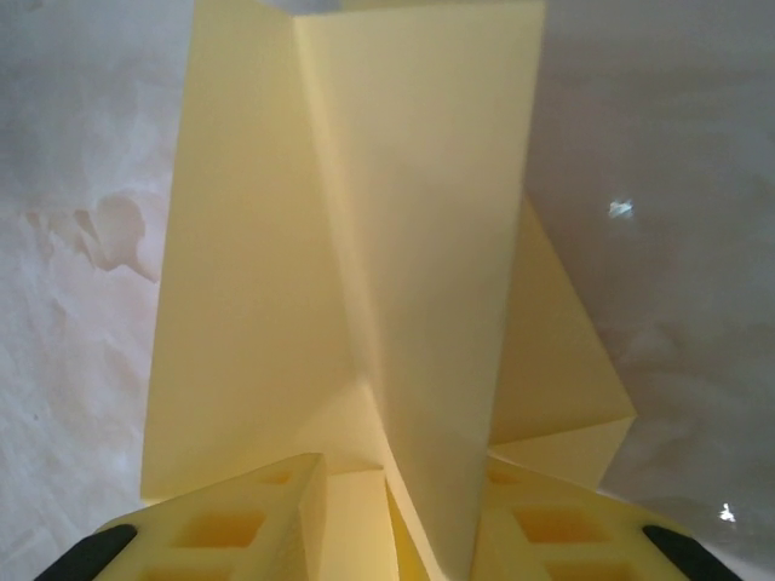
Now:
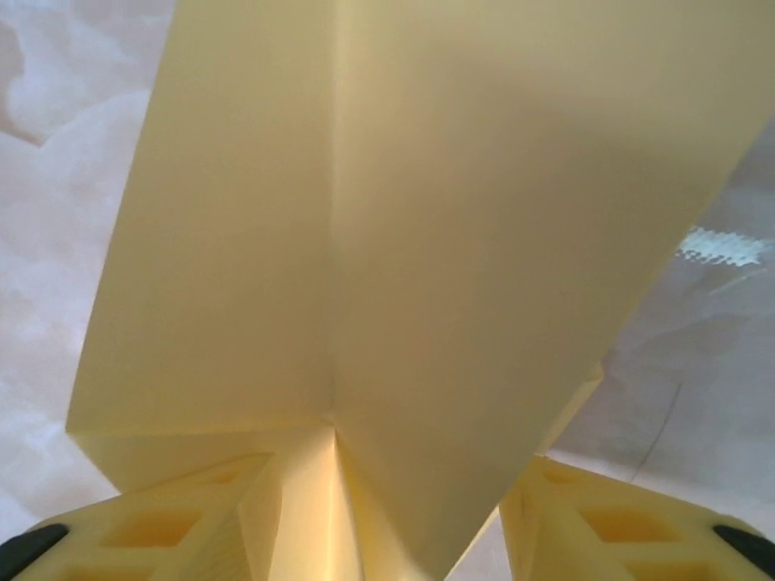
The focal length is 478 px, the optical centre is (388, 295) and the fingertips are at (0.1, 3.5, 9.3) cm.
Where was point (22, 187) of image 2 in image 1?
[145, 310]
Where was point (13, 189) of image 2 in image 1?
[140, 312]
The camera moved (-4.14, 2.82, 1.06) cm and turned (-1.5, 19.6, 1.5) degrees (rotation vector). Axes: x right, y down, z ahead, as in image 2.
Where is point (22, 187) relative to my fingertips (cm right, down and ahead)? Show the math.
Same point in image 1: (145, 310)
Lens distortion: small
Without the rotation = (145, 310) rotated by (1.5, -19.6, -1.5) degrees = (-116, 311)
Disparity in x = -116 - 22 = -138 px
Pixels from centre = -116 - 388 = -504 px
Depth = (focal length * move right - pixels from centre * move ahead) / disparity = (478 * (-4.14) - (-504) * 1.06) / (-138) = (-1978.92 - (-534.24)) / (-138) = -1444.68 / (-138) = 10.5 cm
Right of the camera ≈ -8.2 cm
Down from the camera ≈ -2.4 cm
Offset = (right, down, depth) - fingertips = (-8.2, -2.4, 10.5) - (0.1, 3.5, 9.3) = (-8.3, -5.9, 1.2) cm
Is that point where the fingertips would close? no
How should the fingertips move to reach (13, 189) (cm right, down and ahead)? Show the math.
Same point in image 1: (140, 312)
Lens distortion: small
Without the rotation = (140, 312) rotated by (1.5, -19.6, -1.5) degrees = (-124, 314)
Disparity in x = -124 - 13 = -137 px
Pixels from centre = -124 - 388 = -512 px
Depth = (focal length * move right - pixels from centre * move ahead) / disparity = (478 * (-4.14) - (-512) * 1.06) / (-137) = (-1978.92 - (-542.72)) / (-137) = -1436.2 / (-137) = 10.5 cm
Right of the camera = (x - centre x) * depth / focal length = (13 - 388) * 10.5 / 478 = -8.2 cm
Down from the camera = (y - centre y) * depth / focal length = (189 - 295) * 10.5 / 478 = -2.3 cm
Offset = (right, down, depth) - fingertips = (-8.2, -2.3, 10.5) - (0.1, 3.5, 9.3) = (-8.3, -5.8, 1.2) cm
Is that point where the fingertips would close? no
